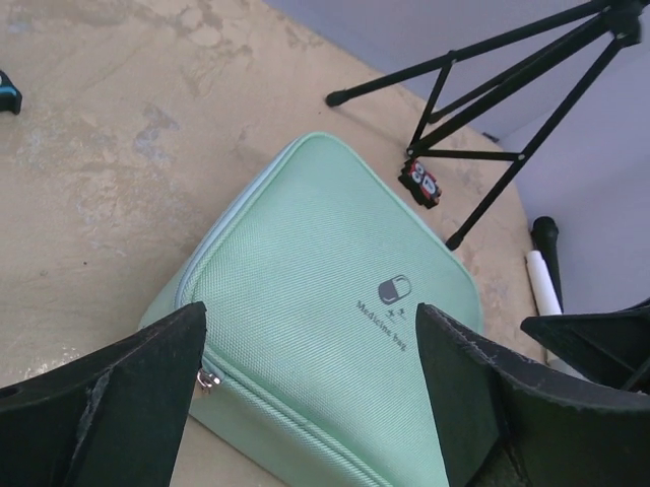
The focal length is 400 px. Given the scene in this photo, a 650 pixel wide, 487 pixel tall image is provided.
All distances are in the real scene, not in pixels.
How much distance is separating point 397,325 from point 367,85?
1.078 feet

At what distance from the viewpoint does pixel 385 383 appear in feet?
0.865

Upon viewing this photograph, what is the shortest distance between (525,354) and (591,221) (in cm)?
33.2

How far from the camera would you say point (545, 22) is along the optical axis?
1.342ft

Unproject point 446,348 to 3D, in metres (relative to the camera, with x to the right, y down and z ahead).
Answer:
(0.032, 0.028, 0.110)

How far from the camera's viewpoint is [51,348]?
0.235 metres

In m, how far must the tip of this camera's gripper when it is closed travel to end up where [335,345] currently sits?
0.106

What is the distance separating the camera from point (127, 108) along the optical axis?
1.075 feet

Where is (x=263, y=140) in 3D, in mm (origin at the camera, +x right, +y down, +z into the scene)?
(-72, -112, 417)

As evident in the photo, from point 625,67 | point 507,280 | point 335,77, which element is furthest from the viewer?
point 625,67

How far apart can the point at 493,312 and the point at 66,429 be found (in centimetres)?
60.3

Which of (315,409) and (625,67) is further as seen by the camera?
(625,67)

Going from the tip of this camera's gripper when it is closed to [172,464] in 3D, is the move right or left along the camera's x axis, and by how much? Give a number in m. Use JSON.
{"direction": "left", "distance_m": 0.039}

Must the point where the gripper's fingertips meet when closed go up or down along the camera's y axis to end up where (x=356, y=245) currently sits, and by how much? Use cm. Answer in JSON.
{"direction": "up", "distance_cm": 2.6}

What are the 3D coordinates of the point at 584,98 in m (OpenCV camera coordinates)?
(0.522, -0.306, 0.808)

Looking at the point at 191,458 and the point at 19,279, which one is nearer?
the point at 19,279

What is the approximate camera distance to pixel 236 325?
212mm

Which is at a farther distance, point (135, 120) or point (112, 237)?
point (135, 120)

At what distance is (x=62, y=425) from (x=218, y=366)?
0.457 feet

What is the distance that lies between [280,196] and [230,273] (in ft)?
0.237

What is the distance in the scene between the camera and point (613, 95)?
76.8 cm

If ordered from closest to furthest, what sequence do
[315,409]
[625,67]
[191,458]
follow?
[315,409] → [191,458] → [625,67]

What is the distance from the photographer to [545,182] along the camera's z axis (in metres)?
0.839

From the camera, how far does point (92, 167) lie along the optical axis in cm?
29.1

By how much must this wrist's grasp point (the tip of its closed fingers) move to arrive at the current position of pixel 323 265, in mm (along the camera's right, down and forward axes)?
(3, -12, 118)

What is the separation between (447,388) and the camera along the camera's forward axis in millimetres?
110

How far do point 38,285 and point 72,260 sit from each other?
0.083 ft
